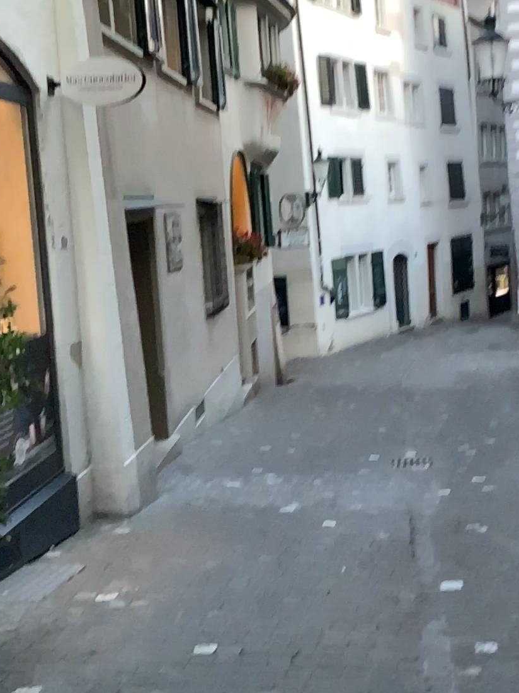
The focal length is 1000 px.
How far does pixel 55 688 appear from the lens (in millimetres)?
3624

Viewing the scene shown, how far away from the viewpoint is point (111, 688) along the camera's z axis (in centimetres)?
361

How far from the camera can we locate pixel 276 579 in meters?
4.82

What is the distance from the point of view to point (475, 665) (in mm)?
3641

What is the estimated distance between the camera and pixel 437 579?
4.68 meters

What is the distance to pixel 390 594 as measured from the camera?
4.53 meters

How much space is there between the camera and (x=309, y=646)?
3940mm
